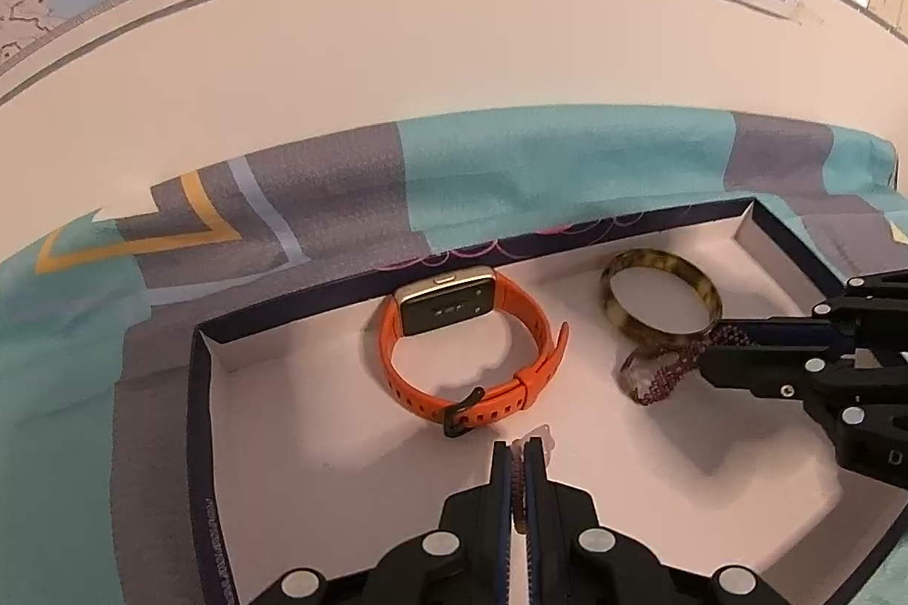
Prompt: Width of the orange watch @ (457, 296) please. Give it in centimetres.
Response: ~6.8 centimetres

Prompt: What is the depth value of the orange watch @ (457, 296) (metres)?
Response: ~0.180 metres

